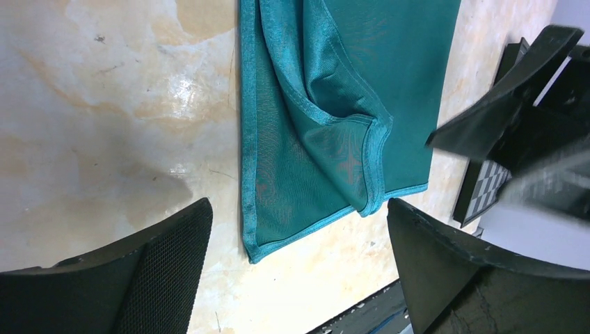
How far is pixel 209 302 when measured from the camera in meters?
0.187

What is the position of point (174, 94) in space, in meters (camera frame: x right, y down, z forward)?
(-0.056, -0.032, 0.135)

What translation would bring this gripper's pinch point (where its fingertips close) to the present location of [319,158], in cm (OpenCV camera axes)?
(1.3, -2.5, 6.5)

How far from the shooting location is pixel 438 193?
0.446 metres

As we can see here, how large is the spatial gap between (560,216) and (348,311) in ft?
0.786

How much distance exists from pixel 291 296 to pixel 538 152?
8.42 inches

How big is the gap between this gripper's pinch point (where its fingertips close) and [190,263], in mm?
56

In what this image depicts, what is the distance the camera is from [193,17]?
131 mm

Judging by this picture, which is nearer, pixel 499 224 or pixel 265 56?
pixel 265 56

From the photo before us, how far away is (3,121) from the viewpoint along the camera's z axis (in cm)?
9.8

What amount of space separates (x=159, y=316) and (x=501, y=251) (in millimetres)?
103

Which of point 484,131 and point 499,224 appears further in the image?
point 499,224

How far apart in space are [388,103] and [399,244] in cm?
16.7

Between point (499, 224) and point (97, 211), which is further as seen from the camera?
point (499, 224)

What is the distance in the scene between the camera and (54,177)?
0.112 metres

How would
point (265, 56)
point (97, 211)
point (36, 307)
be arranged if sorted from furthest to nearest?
1. point (265, 56)
2. point (97, 211)
3. point (36, 307)

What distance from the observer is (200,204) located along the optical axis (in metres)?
0.134

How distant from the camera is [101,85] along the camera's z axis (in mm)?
114

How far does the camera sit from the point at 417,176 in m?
0.354

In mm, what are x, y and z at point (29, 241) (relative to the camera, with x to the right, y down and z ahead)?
(-103, 28, 113)

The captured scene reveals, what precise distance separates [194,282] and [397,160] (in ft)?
0.802

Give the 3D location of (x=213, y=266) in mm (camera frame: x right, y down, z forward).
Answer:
(-52, 60, 181)

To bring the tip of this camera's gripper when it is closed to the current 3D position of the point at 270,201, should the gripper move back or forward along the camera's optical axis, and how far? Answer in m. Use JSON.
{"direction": "forward", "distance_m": 0.048}

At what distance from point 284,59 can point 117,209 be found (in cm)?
11.2

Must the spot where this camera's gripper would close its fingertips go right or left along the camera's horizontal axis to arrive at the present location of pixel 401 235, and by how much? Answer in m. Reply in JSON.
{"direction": "right", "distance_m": 0.043}

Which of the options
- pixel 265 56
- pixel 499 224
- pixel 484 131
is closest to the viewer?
pixel 265 56

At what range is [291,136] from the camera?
7.64 inches
